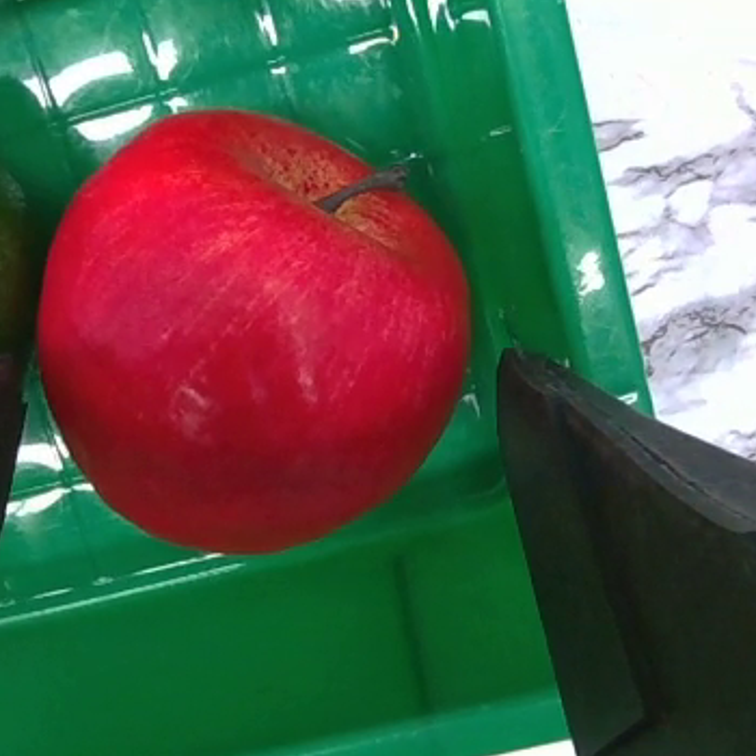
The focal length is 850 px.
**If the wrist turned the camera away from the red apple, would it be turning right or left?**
Right

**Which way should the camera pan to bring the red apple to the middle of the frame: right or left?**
Left

